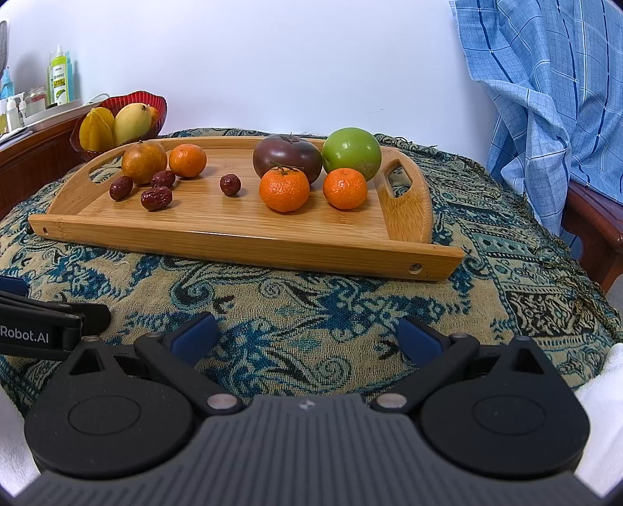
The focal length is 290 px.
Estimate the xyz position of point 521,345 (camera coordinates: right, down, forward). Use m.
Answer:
(0.068, 0.031, 0.070)

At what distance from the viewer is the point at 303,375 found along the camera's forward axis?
0.131 meters

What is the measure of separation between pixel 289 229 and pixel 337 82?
524 mm

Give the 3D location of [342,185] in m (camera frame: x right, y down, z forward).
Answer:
(0.027, -0.050, 0.228)

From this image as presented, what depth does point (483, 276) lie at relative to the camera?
7.46 inches

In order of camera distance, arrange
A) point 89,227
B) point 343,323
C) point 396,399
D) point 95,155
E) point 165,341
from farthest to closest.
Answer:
point 95,155, point 89,227, point 343,323, point 165,341, point 396,399

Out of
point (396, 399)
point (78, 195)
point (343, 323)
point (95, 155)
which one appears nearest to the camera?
point (396, 399)

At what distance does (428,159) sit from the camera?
1.488 feet

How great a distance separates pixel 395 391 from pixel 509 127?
703 mm

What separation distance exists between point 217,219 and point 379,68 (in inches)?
21.96

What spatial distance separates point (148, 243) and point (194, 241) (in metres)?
0.040

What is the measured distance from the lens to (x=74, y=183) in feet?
0.765

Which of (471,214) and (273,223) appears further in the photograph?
(471,214)

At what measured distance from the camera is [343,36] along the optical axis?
0.521 meters

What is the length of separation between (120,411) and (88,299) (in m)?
0.159

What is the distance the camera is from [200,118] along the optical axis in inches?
25.52

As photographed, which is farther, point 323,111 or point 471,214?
point 323,111

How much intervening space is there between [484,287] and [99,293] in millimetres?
272

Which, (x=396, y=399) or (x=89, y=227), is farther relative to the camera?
(x=89, y=227)

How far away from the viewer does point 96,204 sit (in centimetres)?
24.3

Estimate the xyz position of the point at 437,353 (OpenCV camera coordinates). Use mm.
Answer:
(44, 36, 88)

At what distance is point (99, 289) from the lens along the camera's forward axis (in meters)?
0.165

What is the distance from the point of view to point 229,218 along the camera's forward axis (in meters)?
0.224
